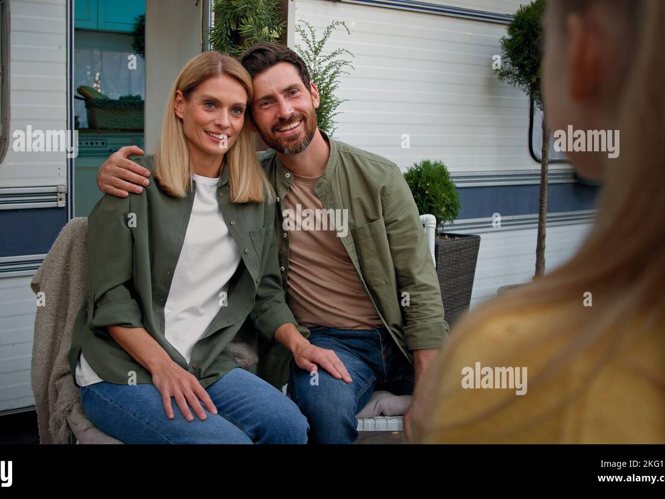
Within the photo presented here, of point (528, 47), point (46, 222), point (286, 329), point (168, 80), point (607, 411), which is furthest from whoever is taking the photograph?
point (528, 47)

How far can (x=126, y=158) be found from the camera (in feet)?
7.49

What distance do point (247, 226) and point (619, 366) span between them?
187cm

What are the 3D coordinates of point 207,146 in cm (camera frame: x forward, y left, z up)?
(234, 41, 33)

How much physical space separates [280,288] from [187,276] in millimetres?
377

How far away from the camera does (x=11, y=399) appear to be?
390cm

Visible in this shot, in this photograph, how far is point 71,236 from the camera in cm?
228

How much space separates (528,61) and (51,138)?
3830mm

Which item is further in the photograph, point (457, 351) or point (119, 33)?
point (119, 33)

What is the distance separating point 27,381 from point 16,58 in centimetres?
174

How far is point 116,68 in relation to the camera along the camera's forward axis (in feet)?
25.7

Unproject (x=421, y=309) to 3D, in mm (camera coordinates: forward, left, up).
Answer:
(2528, -311, -211)

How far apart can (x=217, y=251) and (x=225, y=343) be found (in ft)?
0.97

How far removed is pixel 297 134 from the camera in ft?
8.34

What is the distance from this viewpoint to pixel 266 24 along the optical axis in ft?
14.3

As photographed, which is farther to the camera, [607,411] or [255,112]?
[255,112]

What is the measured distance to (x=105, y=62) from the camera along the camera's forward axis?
25.8ft

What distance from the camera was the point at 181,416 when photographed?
6.77 feet

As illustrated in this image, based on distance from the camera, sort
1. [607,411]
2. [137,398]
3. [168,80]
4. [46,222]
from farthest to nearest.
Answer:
1. [168,80]
2. [46,222]
3. [137,398]
4. [607,411]

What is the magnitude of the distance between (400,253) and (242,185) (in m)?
0.62

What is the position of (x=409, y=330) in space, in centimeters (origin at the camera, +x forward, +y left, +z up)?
(253, -27, -28)

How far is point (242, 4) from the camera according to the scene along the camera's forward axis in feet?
13.8

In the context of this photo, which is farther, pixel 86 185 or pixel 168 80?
pixel 86 185
